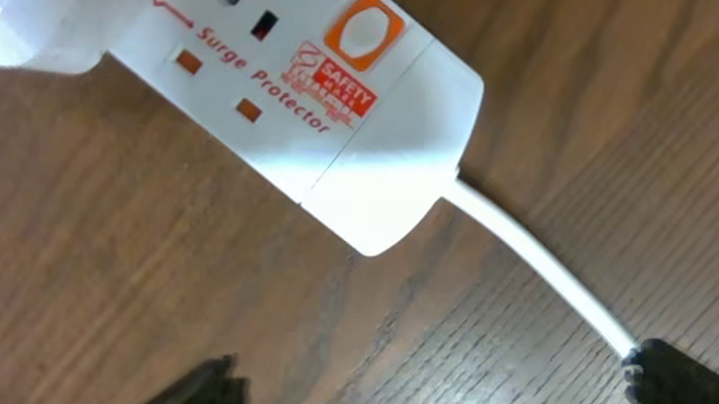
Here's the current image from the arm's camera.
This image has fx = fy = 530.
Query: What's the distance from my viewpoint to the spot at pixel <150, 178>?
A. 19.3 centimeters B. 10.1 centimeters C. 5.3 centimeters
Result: A
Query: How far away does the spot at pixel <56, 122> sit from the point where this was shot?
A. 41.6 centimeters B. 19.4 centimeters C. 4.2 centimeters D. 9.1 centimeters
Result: B
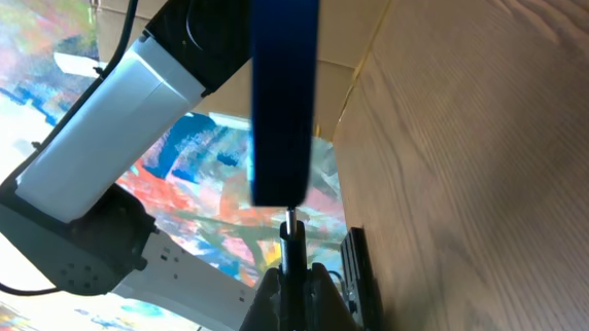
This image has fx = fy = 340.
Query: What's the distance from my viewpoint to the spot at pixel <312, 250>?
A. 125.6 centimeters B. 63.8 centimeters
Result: A
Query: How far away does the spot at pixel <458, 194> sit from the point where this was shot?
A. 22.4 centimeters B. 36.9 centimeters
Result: B
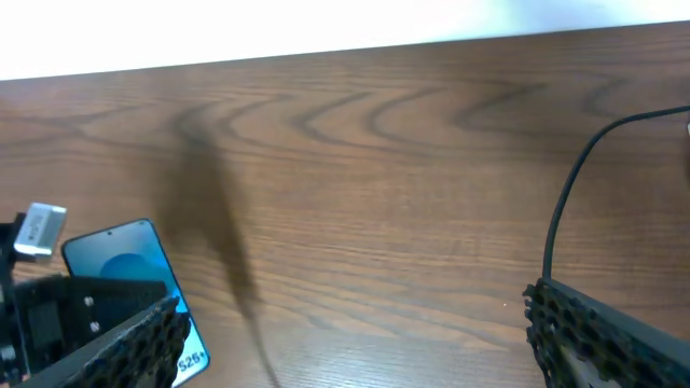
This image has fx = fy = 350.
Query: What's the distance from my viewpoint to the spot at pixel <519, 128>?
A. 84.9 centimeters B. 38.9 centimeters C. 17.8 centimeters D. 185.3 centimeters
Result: B
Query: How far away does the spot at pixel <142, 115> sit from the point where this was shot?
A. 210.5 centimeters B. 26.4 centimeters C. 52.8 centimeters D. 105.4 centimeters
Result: C
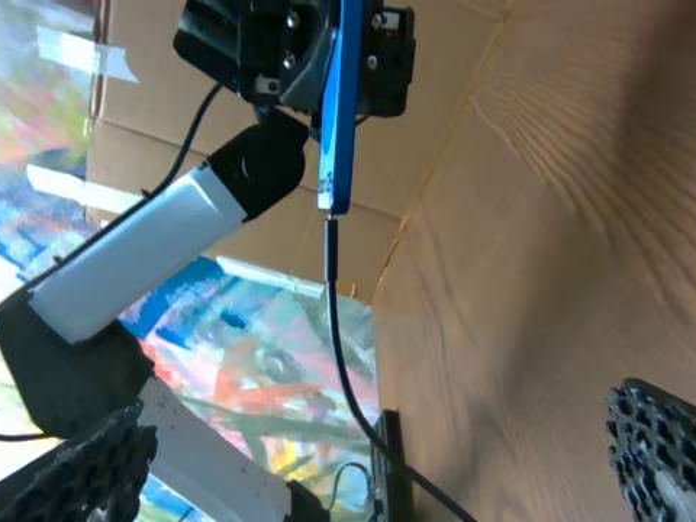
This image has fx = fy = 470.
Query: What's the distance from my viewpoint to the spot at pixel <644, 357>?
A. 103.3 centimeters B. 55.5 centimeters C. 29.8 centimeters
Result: C
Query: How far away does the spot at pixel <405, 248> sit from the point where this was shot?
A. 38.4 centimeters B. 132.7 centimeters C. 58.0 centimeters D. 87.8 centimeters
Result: D
